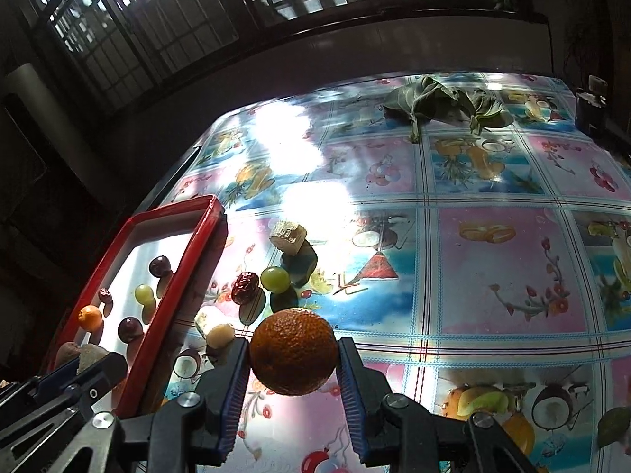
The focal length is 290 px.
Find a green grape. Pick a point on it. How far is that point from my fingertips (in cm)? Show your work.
Where the fingertips would meet: at (293, 353), depth ≈ 12.9 cm
Green grape: at (274, 278), depth ≈ 24.2 cm
Ahead = object depth - fingertip depth = 24.2 - 12.9 = 11.3 cm
Right of the fingertips ≈ -1.5 cm
Down from the fingertips ≈ -3.2 cm
Total distance = √(ahead² + right² + down²) = √(11.3² + (-1.5)² + (-3.2)²) = 11.8 cm
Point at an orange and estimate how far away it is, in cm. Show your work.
Position in the image: (293, 346)
Opposite edges: (250, 355), (337, 348)
Size in pixels = √((337 - 250)² + (355 - 348)²) = 87 px
Physical size ≈ 3.3 cm
Distance = focal length × physical size / size in pixels = 290 × 3.3 / 87 = 11.0 cm
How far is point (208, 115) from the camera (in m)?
1.315
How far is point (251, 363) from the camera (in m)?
0.111
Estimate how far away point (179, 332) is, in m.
0.269
